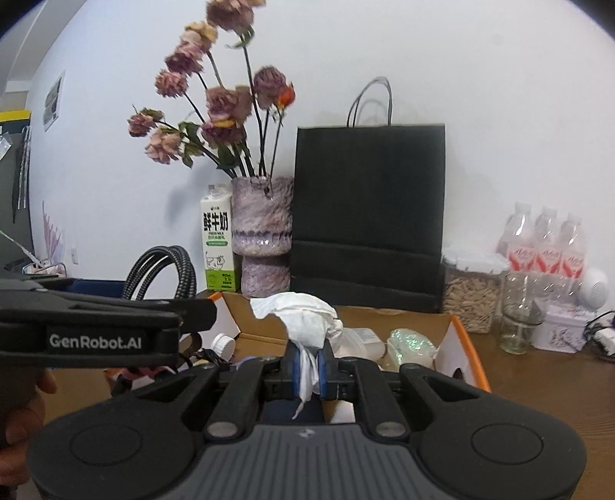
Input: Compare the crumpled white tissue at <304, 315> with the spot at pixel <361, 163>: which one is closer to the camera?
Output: the crumpled white tissue at <304, 315>
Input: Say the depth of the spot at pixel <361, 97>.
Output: roughly 18.7in
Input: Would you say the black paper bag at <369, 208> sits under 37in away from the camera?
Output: yes
